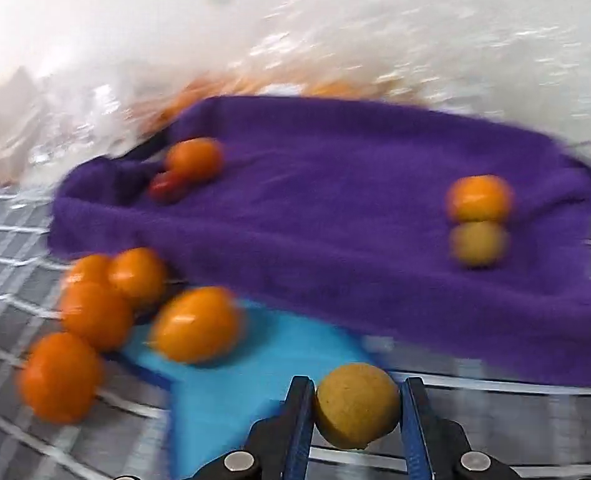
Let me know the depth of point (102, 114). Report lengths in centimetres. ~37.6 cm.
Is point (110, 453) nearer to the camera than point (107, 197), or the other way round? Point (110, 453).
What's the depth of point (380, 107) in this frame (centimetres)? ~31.1 cm.
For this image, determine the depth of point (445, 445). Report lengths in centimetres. ~7.4 cm.
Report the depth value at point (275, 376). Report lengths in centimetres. ~15.9 cm.
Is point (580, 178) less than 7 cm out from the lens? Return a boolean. False
